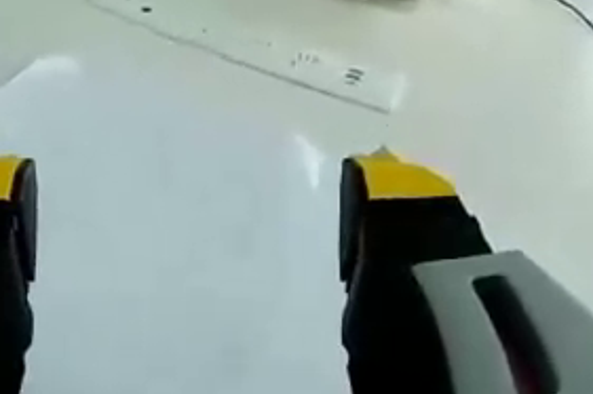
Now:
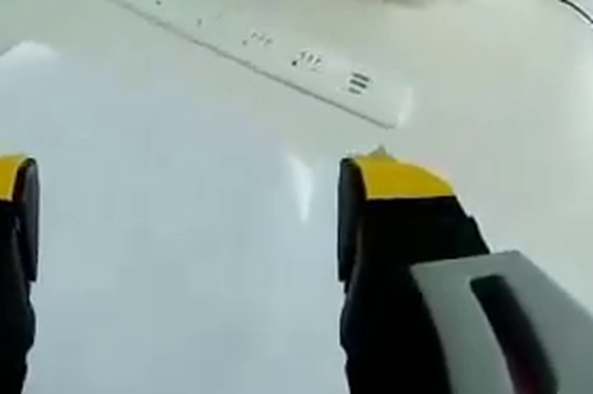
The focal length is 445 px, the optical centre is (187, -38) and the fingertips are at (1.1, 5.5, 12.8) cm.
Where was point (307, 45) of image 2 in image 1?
[302, 47]
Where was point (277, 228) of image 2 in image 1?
[283, 216]
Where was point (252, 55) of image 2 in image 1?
[252, 58]
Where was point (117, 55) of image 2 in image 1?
[129, 64]
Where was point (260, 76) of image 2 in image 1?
[261, 75]
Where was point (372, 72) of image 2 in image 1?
[365, 66]
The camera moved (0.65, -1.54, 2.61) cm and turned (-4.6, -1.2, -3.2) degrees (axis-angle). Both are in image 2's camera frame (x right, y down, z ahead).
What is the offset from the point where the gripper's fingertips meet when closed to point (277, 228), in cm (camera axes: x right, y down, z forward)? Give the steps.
Same point in image 1: (283, 216)
Lens distortion: too large to triangulate
Estimated depth ≈ 18.0 cm
Right of the camera ≈ 4.3 cm
Down from the camera ≈ 12.6 cm
From the fingertips = (right, down, depth) − fingertips = (4.3, 12.6, 18.0) − (1.1, 5.5, 12.8) = (3.2, 7.1, 5.2) cm
Between the fingers? no
